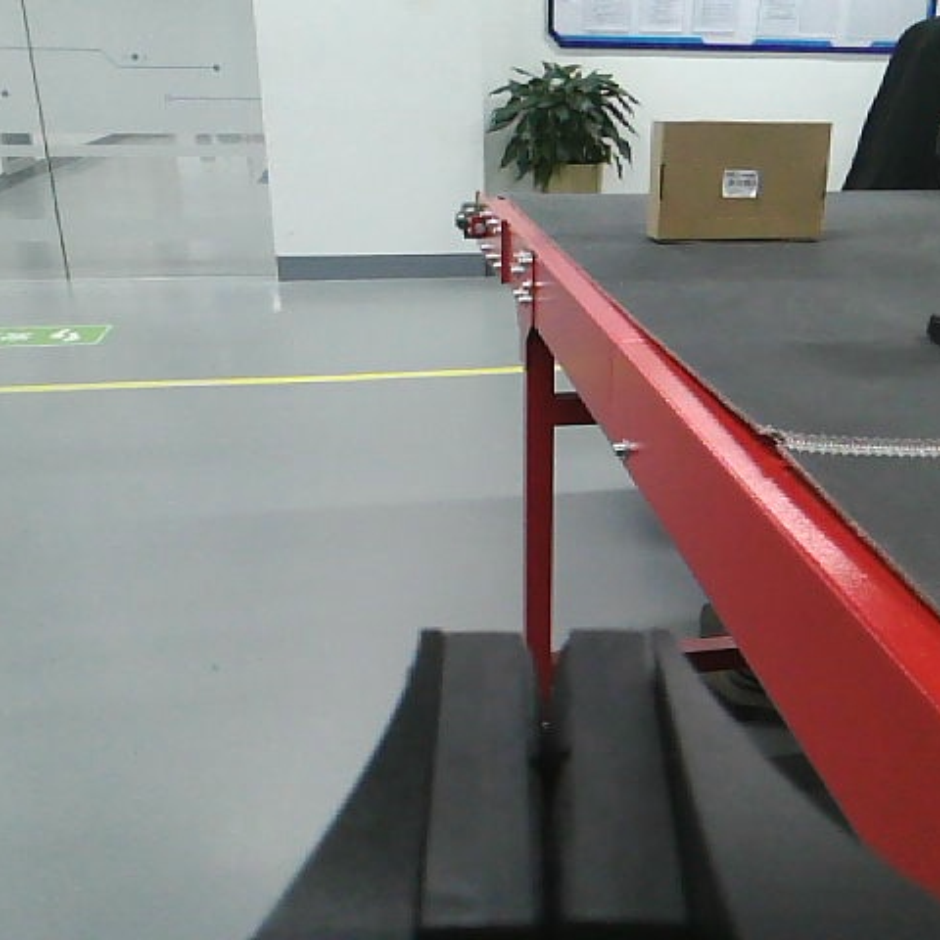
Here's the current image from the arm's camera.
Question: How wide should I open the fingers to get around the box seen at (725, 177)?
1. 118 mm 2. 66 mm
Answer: 1

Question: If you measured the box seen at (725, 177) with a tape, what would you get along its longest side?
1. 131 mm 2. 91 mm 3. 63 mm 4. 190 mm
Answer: 4

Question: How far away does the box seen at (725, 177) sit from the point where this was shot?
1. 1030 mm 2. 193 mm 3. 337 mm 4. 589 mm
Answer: 1

